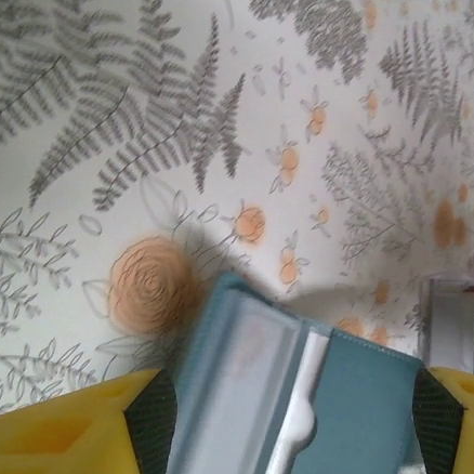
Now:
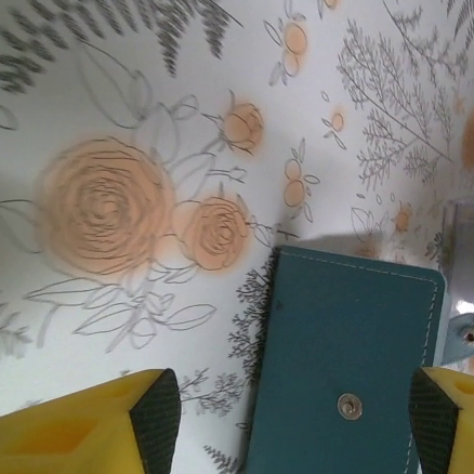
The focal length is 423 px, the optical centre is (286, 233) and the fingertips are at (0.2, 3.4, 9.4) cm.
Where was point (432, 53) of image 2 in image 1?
[401, 158]
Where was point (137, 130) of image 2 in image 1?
[176, 230]
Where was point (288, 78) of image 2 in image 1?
[284, 187]
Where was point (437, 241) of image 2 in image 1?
[415, 312]
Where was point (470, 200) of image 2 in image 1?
[444, 276]
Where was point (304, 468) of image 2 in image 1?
out of view
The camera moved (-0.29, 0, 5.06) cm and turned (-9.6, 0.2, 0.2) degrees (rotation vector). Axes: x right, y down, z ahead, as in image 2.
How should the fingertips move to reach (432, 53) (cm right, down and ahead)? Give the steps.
Match in image 1: (401, 158)
Lens distortion: small
Without the rotation = (401, 158) rotated by (9.6, -0.2, -0.2) degrees = (404, 82)
Shift in y = 82 − 53 = 29 px
Pixels from centre = 82 − 233 = -151 px
Depth = (focal length × move down − pixels from centre × move ahead) / shift = (423 × 0 − (-151) × 5.06) / 29 = (0 − (-764.06)) / 29 = 764.06 / 29 = 26.3 cm
Right of the camera ≈ 9.2 cm
Down from the camera ≈ -11.3 cm
From the fingertips = (right, down, depth) − fingertips = (9.2, -11.3, 26.3) − (0.2, 3.4, 9.4) = (9.0, -14.7, 16.9) cm
Is that point where the fingertips would close? no
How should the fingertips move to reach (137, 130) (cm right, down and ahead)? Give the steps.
Match in image 1: (176, 230)
Lens distortion: small
Without the rotation = (176, 230) rotated by (9.6, -0.2, -0.2) degrees = (173, 159)
Shift in x = 173 − 137 = 36 px
Pixels from centre = 173 − 286 = -113 px
Depth = (focal length × move right − pixels from centre × move ahead) / shift = (423 × (-0.29) − (-113) × 5.06) / 36 = (-122.67 − (-571.78)) / 36 = 449.11 / 36 = 12.5 cm
Right of the camera = (x − centre x) × depth / focal length = (137 − 286) × 12.5 / 423 = -4.4 cm
Down from the camera = (y − centre y) × depth / focal length = (130 − 233) × 12.5 / 423 = -3.0 cm
From the fingertips = (right, down, depth) − fingertips = (-4.4, -3.0, 12.5) − (0.2, 3.4, 9.4) = (-4.6, -6.4, 3.1) cm
Is that point where the fingertips would close? no
